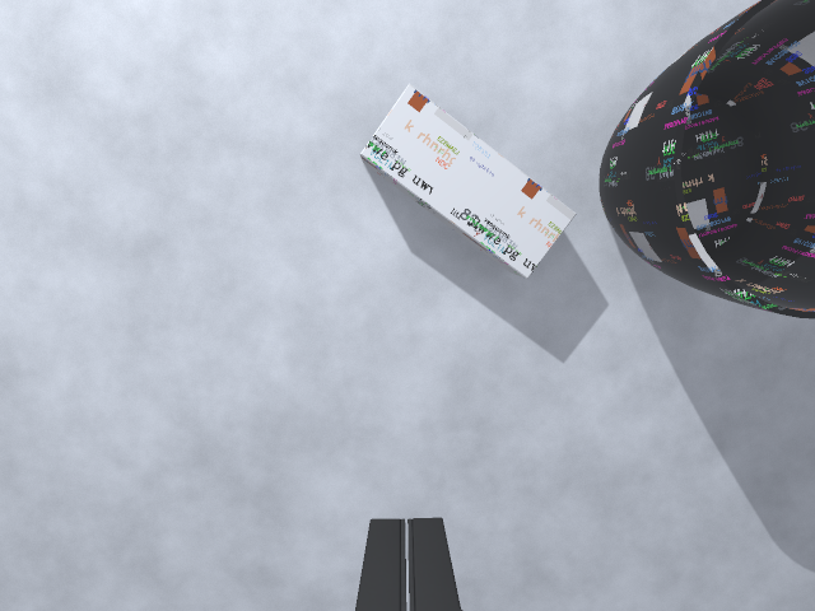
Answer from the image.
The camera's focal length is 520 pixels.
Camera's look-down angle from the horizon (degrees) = 81°
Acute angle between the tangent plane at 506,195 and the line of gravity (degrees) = 90°
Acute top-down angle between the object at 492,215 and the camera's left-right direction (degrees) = 36°
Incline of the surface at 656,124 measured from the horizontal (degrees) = 88°
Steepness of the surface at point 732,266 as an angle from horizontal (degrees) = 77°
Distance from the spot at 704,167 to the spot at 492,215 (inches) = 7 in
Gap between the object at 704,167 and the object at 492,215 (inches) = 1 in
